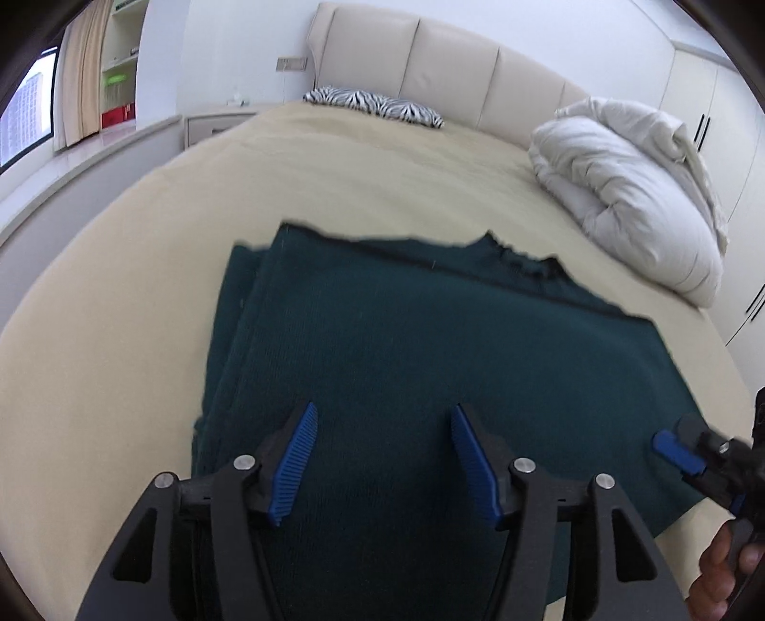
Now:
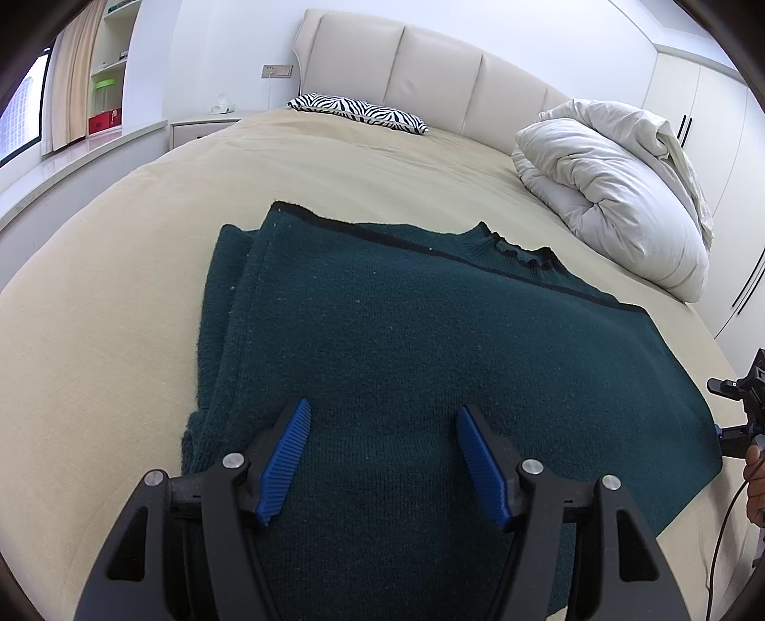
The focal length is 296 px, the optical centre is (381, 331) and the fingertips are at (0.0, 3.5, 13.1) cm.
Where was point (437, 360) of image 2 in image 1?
[436, 370]
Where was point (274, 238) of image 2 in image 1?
[281, 257]
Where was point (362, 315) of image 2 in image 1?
[364, 328]
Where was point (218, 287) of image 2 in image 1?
[228, 302]
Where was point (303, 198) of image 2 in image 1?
[313, 210]
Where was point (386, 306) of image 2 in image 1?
[387, 319]
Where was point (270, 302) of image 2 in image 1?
[277, 315]
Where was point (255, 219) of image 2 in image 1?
[265, 233]
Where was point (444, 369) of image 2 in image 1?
[442, 379]
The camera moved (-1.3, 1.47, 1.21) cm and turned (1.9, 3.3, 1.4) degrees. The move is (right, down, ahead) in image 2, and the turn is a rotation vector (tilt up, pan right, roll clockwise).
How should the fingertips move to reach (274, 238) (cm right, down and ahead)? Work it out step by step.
In image 1: (281, 257)
Lens distortion: small
Corrected for the turn = (281, 257) rotated by (-1.9, -3.3, -1.4) degrees = (261, 269)
Disparity in y = 269 − 238 = 31 px
Pixels from centre = 269 − 331 = -62 px
Depth = (focal length × move down − pixels from centre × move ahead) / disparity = (296 × 1.47 − (-62) × 1.21) / 31 = (435.12 − (-75.02)) / 31 = 510.14 / 31 = 16.5 cm
Right of the camera ≈ -6.5 cm
Down from the camera ≈ -5.7 cm
From the fingertips = (right, down, depth) − fingertips = (-6.5, -5.7, 16.5) − (0.0, 3.5, 13.1) = (-6.5, -9.2, 3.4) cm
Between the fingers? no
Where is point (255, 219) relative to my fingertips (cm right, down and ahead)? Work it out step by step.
In image 1: (265, 233)
Lens distortion: too large to triangulate
Depth by eye ≈ 21.0 cm
Right of the camera ≈ -10.1 cm
Down from the camera ≈ -9.0 cm
From the fingertips = (right, down, depth) − fingertips = (-10.1, -9.0, 21.0) − (0.0, 3.5, 13.1) = (-10.1, -12.5, 7.9) cm
Between the fingers? no
